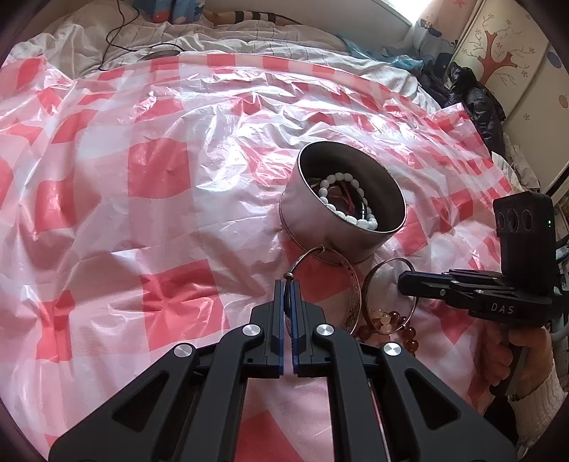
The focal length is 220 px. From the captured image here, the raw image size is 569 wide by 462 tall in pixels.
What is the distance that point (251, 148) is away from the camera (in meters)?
0.21

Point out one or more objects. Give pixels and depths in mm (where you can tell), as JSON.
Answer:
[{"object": "white bead bracelet", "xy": [341, 177]}, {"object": "silver bangle", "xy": [350, 273]}, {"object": "black cable", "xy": [122, 24]}, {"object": "red-and-white checked plastic sheet", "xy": [160, 231], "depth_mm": 138}, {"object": "round metal tin", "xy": [320, 227], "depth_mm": 143}]

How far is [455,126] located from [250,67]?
748mm

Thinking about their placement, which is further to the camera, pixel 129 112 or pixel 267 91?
pixel 267 91

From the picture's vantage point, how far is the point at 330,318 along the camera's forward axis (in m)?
0.14

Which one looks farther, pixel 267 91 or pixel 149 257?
pixel 267 91

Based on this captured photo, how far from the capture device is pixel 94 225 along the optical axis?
10.6cm

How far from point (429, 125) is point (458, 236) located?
0.51 metres

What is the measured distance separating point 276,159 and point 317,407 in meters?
0.21

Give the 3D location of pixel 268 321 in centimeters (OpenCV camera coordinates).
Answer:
(-0.6, 3.7, 8.6)

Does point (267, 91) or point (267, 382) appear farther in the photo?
point (267, 91)

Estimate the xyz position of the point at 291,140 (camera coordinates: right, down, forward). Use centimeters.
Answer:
(1.0, -10.7, 24.3)

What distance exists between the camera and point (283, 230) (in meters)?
0.17

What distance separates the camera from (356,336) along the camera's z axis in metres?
0.14

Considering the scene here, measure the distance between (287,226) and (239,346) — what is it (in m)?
0.11

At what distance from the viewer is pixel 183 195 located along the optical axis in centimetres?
15.3

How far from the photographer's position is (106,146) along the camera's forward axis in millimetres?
134

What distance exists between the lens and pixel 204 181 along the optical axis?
163mm
